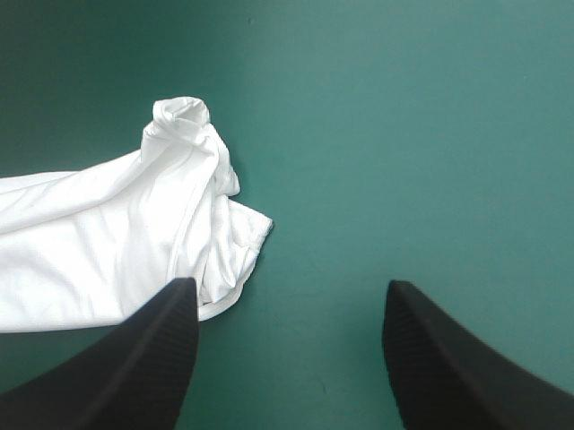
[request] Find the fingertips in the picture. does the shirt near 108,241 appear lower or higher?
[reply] The shirt near 108,241 is higher in the picture.
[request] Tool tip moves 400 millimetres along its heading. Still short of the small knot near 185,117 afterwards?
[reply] No.
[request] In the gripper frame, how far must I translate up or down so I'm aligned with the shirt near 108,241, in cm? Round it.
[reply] It's 10 centimetres down in the gripper's frame.
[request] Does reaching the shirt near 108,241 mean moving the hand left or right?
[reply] Going by the photo, left.
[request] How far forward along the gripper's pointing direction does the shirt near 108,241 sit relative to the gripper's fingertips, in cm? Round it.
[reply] Roughly 24 centimetres ahead of the tips.
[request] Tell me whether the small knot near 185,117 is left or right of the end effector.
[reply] Left, no doubt.
